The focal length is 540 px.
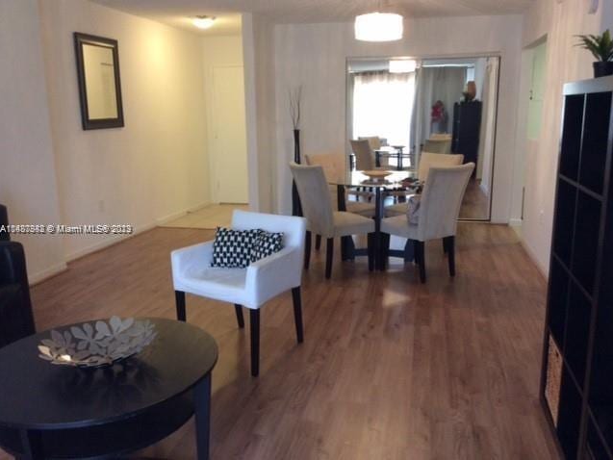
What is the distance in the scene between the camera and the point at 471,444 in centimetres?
221

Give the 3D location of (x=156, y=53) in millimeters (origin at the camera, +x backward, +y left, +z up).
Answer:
(-6268, 1740, 2047)

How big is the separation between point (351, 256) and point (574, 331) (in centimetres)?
283

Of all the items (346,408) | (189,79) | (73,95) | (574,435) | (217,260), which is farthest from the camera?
(189,79)

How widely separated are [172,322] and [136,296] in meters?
1.79

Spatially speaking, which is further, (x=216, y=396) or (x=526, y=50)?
(x=526, y=50)

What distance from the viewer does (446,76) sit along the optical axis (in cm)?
627

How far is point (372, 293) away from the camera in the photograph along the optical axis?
158 inches

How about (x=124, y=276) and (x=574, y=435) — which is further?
(x=124, y=276)

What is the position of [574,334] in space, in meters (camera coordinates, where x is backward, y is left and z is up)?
(-2.09, -1.04, -0.40)

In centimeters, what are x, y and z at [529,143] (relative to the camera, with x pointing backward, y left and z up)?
(-532, -219, 85)

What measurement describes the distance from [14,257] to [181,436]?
1461 mm

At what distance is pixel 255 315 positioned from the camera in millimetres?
2713

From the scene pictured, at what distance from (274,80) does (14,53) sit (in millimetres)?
3159

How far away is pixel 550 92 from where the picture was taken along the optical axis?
4.35 metres

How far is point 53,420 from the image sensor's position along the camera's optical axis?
5.25 feet

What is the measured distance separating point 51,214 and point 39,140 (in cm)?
61

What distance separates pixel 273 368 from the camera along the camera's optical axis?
9.39 ft

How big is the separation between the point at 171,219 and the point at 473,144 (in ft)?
12.6

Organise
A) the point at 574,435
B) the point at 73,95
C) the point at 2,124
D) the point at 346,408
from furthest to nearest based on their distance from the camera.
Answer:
the point at 73,95, the point at 2,124, the point at 346,408, the point at 574,435

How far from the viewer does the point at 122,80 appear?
5.62 meters

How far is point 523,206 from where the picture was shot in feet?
19.1

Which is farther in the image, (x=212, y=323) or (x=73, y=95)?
(x=73, y=95)
